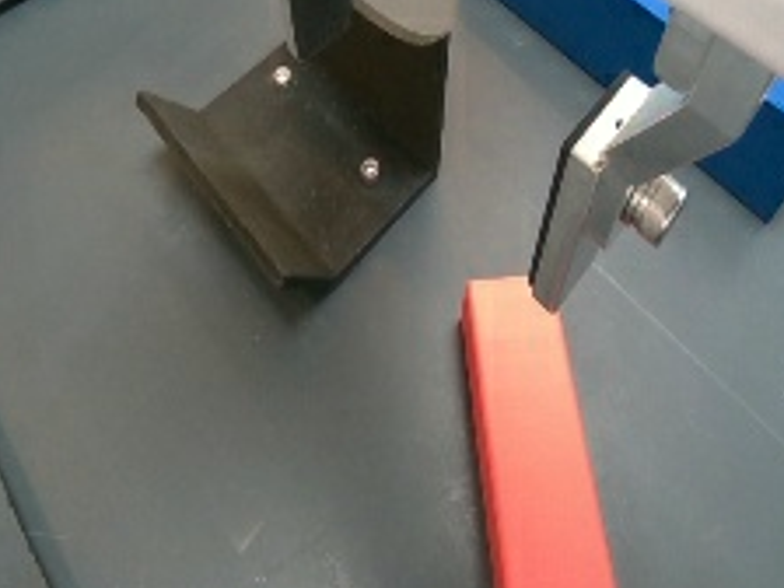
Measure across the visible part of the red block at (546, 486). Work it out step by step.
Physical span ≈ 4.1 cm
Endpoints: (489, 498), (592, 477)
Apparent span = √((592 − 489)² + (498 − 477)²) = 105 px
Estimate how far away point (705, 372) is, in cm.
25.5
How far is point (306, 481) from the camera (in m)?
0.23
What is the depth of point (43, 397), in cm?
24.8
